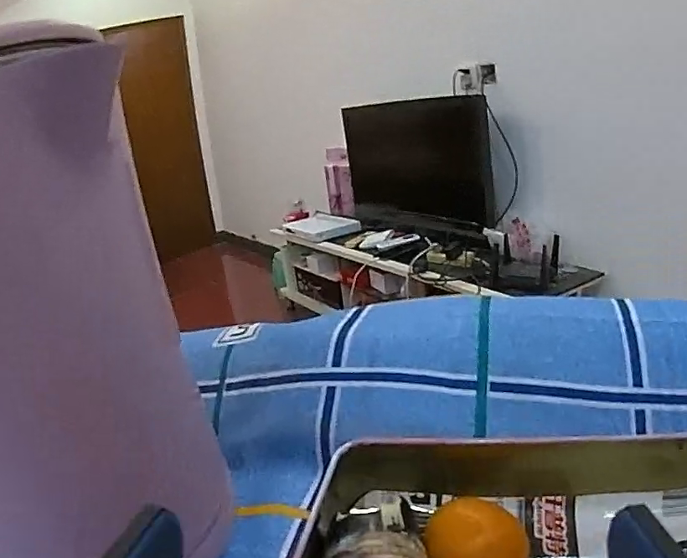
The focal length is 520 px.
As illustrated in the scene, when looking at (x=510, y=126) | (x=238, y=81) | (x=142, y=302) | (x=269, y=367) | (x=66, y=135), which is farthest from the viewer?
(x=238, y=81)

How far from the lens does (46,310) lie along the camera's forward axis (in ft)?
0.49

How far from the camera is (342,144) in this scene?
2508 millimetres

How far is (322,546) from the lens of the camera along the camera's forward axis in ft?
0.54

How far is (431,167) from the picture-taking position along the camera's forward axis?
180.2 centimetres

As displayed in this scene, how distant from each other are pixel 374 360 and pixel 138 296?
128mm

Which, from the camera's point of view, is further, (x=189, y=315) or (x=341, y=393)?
(x=189, y=315)

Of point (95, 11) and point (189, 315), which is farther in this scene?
point (95, 11)

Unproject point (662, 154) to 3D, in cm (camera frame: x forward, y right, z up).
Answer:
(116.9, 84.1, 37.3)

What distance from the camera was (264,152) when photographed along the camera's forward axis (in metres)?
3.30

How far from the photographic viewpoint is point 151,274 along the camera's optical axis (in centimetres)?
20.2

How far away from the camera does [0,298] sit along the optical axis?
137 millimetres

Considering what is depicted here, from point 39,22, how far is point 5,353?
111mm

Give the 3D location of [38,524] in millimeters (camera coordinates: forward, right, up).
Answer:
(152, -118, -85)

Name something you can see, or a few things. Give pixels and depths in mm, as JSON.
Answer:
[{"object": "pink-rimmed metal tin", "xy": [576, 449], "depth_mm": 181}, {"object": "tall lilac kettle", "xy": [23, 309], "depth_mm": 143}]

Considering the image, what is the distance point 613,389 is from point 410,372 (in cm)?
10.4

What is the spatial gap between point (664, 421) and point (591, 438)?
6.1 centimetres

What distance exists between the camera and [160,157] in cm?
405.6
